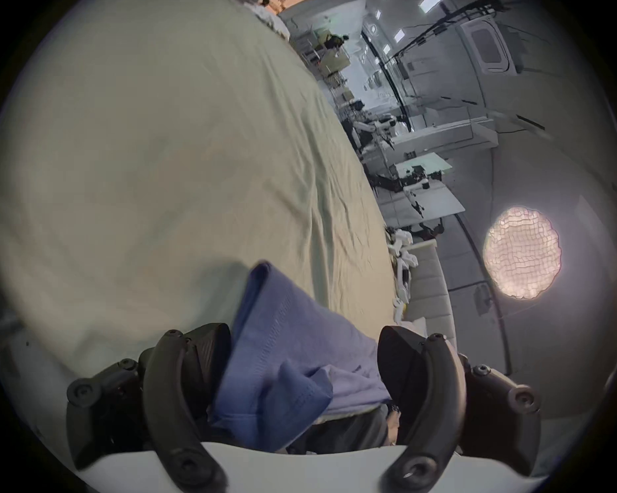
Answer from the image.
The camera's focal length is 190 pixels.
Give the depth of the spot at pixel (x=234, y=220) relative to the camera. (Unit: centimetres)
Around 12.7cm.
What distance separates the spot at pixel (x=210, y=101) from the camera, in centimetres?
Looks like 12.1cm.
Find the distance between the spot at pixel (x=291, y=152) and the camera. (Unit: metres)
Close to 0.234m.
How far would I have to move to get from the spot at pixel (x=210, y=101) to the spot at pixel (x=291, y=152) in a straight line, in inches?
5.1in
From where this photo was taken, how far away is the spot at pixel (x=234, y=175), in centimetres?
The depth is 13.5cm.
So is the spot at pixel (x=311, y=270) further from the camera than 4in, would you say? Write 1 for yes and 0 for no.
1
